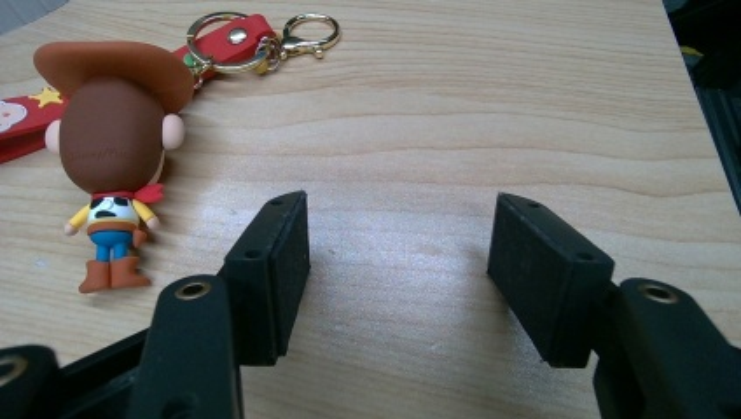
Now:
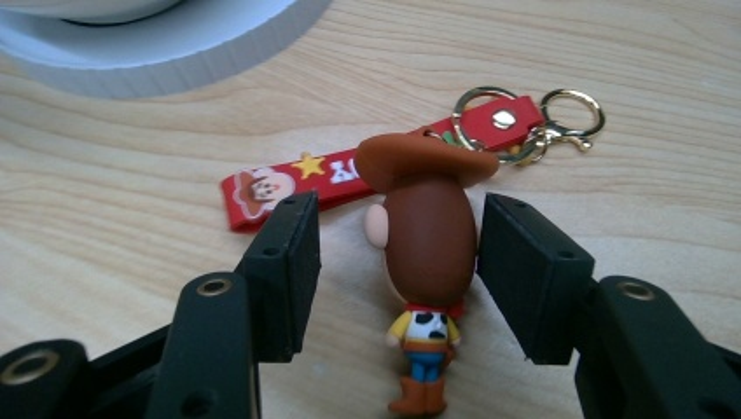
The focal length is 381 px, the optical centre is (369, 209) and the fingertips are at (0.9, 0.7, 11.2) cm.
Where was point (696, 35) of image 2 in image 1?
out of view
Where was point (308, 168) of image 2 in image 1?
[45, 99]
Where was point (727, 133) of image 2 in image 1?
[443, 32]
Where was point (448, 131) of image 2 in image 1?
[187, 54]
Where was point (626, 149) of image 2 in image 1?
[357, 53]
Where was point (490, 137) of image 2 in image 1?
[223, 52]
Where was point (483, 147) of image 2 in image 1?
[215, 61]
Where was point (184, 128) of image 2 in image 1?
out of view
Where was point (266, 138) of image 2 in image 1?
[21, 84]
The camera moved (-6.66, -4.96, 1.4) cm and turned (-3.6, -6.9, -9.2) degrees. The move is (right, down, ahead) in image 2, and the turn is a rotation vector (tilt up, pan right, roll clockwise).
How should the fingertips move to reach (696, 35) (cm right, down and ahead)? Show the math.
Same point in image 1: out of view, so can't triangulate
Estimated depth ≈ 15.8 cm
Right of the camera ≈ 13.7 cm
Down from the camera ≈ -7.3 cm
Offset = (right, down, depth) - fingertips = (13.7, -7.3, 15.8) - (0.9, 0.7, 11.2) = (12.8, -8.0, 4.6) cm
Between the fingers? no
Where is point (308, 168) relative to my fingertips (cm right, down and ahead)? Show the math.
Same point in image 1: (45, 99)
Lens distortion: small
Corrected for the turn = (45, 99) rotated by (3.6, 6.9, 9.2) degrees = (132, 39)
Parallax in x = 132 - 308 = -176 px
Pixels from centre = 132 - 369 = -237 px
Depth = (focal length * move right - pixels from centre * move ahead) / parallax = (381 * (-6.66) - (-237) * 1.4) / (-176) = (-2537.46 - (-331.8)) / (-176) = -2205.66 / (-176) = 12.5 cm
Right of the camera = (x - centre x) * depth / focal length = (308 - 369) * 12.5 / 381 = -2.0 cm
Down from the camera = (y - centre y) * depth / focal length = (168 - 209) * 12.5 / 381 = -1.3 cm
Offset = (right, down, depth) - fingertips = (-2.0, -1.3, 12.5) - (0.9, 0.7, 11.2) = (-2.9, -2.0, 1.3) cm
Between the fingers? no
